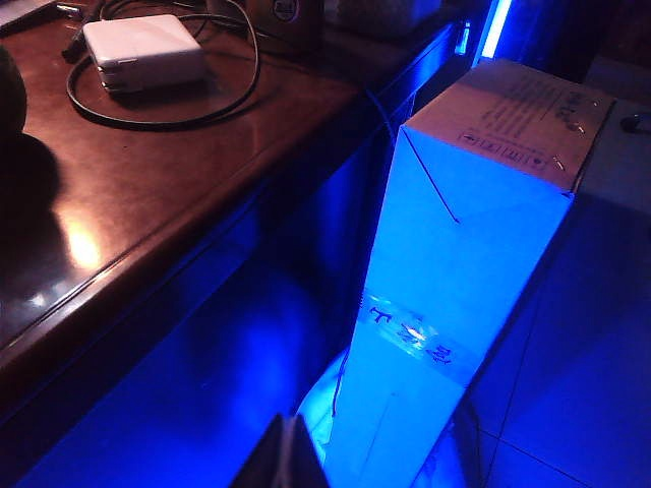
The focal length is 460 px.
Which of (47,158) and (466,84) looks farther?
(466,84)

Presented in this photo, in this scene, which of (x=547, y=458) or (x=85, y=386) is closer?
(x=85, y=386)

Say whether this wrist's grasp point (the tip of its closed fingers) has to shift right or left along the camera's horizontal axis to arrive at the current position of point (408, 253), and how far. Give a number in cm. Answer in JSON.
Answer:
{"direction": "right", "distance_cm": 6.9}

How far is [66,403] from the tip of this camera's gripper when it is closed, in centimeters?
17.5

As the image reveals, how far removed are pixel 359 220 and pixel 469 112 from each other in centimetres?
48.4

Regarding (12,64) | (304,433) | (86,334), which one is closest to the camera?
(304,433)

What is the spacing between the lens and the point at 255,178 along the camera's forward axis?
0.30m

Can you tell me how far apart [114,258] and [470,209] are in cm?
21.8

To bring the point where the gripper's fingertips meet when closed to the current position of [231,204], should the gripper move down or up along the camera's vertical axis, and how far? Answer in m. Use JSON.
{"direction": "up", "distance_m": 0.060}

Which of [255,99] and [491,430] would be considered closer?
[255,99]

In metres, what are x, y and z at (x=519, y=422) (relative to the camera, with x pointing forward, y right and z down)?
(1.058, 0.427, 0.409)

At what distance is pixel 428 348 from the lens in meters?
0.41

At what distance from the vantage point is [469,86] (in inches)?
13.93

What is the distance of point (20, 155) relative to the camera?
297 mm

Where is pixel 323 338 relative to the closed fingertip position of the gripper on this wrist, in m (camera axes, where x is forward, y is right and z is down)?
(0.761, -0.005, 0.140)

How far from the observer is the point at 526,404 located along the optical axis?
3.576 ft

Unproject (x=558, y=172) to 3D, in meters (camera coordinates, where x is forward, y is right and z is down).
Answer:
(0.279, 0.136, -0.042)

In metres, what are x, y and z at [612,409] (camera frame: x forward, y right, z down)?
(1.087, 0.659, 0.391)

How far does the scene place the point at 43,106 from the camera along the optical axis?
0.34 meters

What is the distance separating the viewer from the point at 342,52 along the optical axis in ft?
1.52

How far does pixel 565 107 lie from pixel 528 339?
39.70 inches

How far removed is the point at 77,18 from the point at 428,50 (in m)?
0.37

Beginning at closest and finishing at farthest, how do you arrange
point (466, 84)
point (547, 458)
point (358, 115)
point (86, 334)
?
point (86, 334) → point (466, 84) → point (358, 115) → point (547, 458)

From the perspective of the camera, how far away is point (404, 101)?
1.671ft

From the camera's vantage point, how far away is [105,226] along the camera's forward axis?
10.07 inches

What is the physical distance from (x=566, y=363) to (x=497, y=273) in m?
1.01

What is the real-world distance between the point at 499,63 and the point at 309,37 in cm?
17.6
